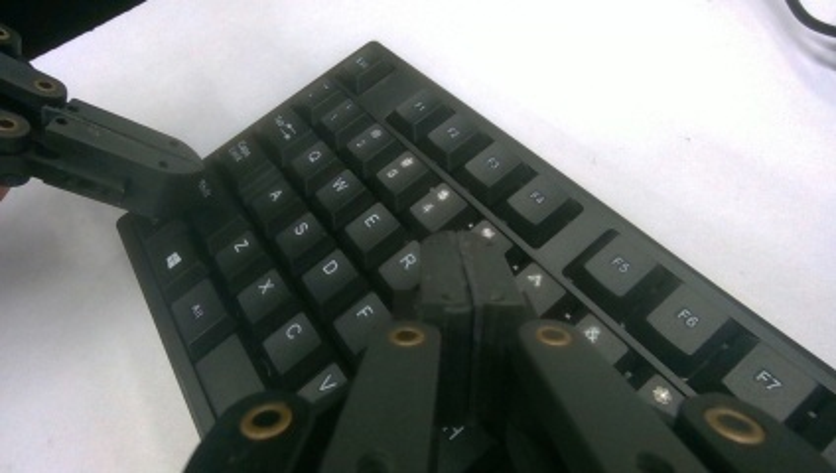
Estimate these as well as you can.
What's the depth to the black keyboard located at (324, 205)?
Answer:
14.0 centimetres.
